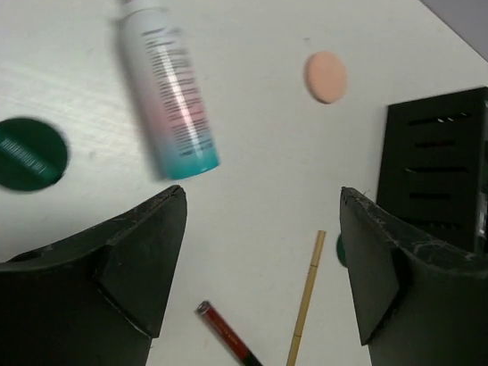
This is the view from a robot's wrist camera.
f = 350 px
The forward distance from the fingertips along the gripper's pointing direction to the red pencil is 0.5 centimeters.
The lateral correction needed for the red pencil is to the left.
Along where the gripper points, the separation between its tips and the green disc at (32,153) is 6.7 centimeters.
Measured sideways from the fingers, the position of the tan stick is 4.9 centimeters to the right.
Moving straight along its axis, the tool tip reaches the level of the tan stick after 6.9 centimeters.
